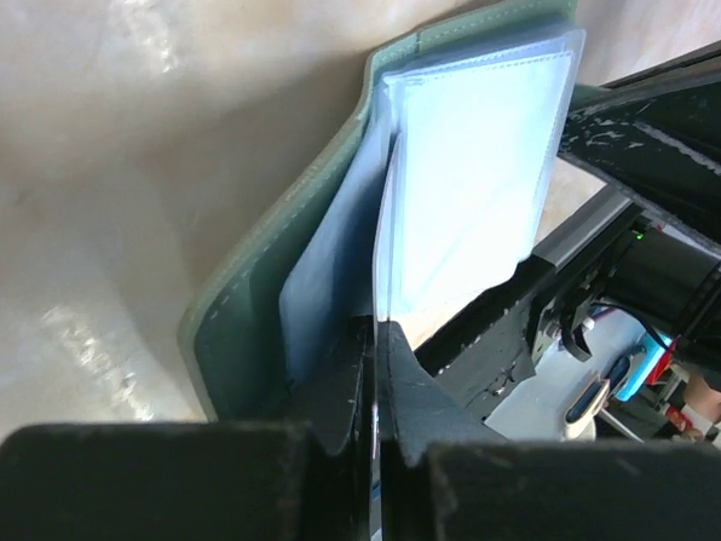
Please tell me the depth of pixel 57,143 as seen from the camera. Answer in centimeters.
9.0 centimeters from the camera.
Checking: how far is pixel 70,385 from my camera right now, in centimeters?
It's 11.9 centimeters away.
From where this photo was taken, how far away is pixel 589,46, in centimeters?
Pixel 589,46 sits about 20.3 centimeters away.
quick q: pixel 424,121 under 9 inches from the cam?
yes
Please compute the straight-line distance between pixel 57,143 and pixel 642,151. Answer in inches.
The distance is about 6.8 inches.
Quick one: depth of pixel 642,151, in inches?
Approximately 6.9 inches.
